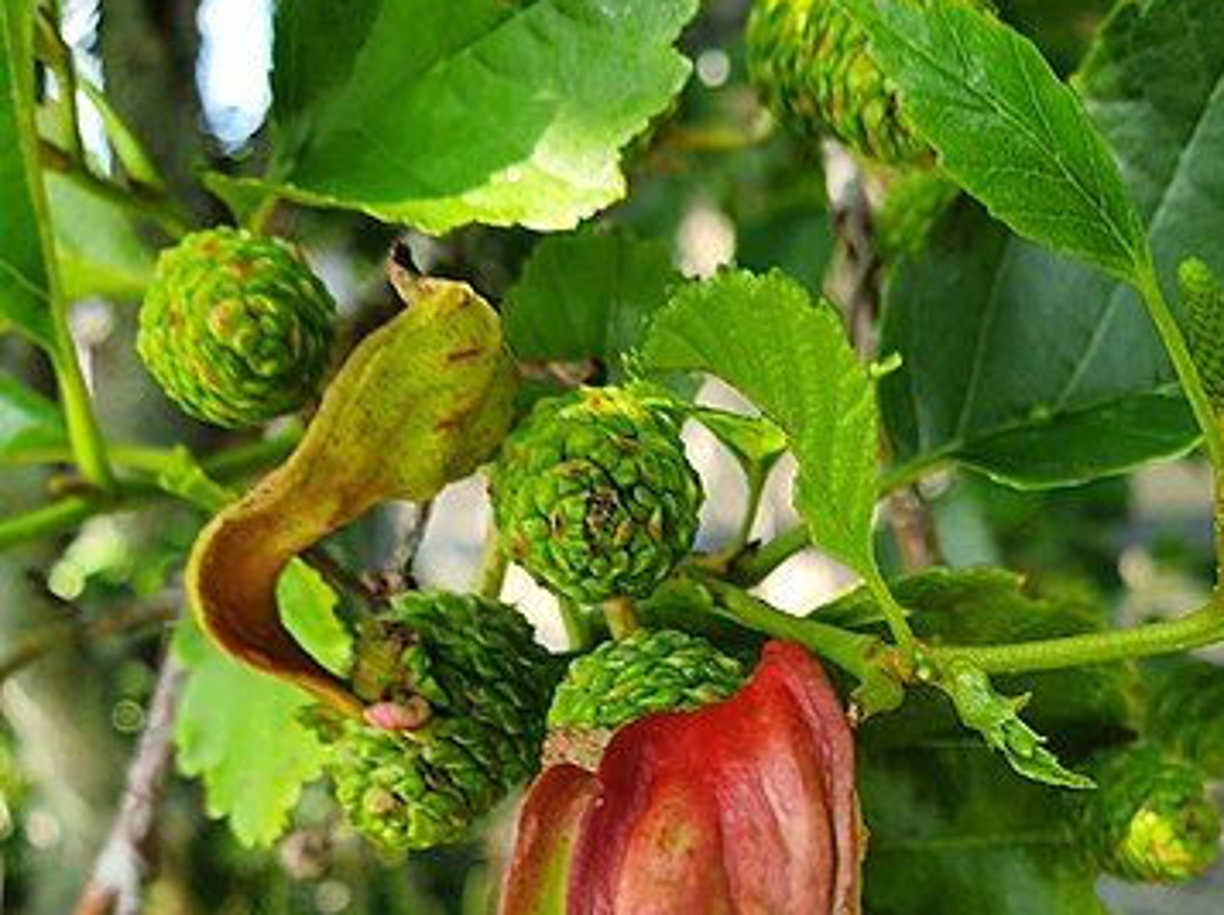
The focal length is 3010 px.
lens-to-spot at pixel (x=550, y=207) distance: 21.3 cm
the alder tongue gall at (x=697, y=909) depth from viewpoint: 18.5 cm
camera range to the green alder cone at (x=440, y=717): 20.6 cm
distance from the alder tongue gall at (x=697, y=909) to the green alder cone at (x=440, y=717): 3.0 cm
